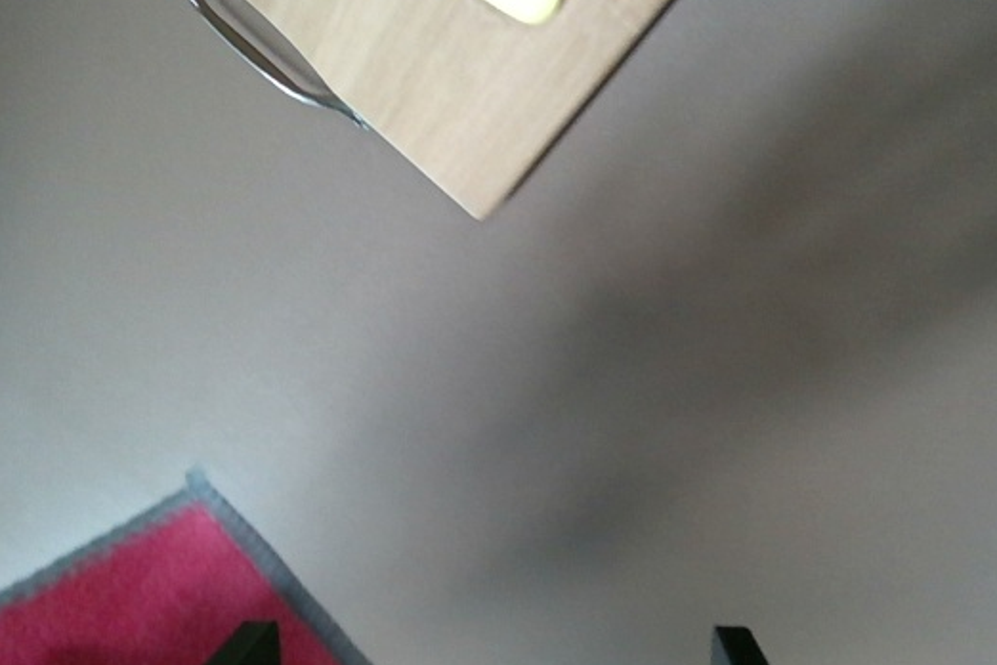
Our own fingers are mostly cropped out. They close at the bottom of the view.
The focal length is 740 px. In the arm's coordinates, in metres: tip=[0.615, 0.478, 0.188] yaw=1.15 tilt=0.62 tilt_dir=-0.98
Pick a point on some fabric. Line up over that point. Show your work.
Fabric: at (111, 627)
Spot straight below the gripper: (679, 268)
Offset right in the image ≈ -0.082 m
Offset up in the image ≈ 0.004 m
Image right, in the arm's axes = (cos(yaw), sin(yaw)) = (cos(1.15), sin(1.15)) = (0.408, 0.913)
Image up, in the arm's axes = (-sin(yaw), cos(yaw)) = (-0.913, 0.408)
Move = offset right * image right + offset up * image up = -0.082 * (0.408, 0.913) + 0.004 * (-0.913, 0.408) = (-0.037, -0.073) m
Target = tip + move = (0.615, 0.478) + (-0.037, -0.073) = (0.578, 0.405) m
Distance to move = sqrt((-0.037)^2 + (-0.073)^2) = 0.082 m
Lined up before moving (within 0.02 m)? 0.082 >= 0.02, so no
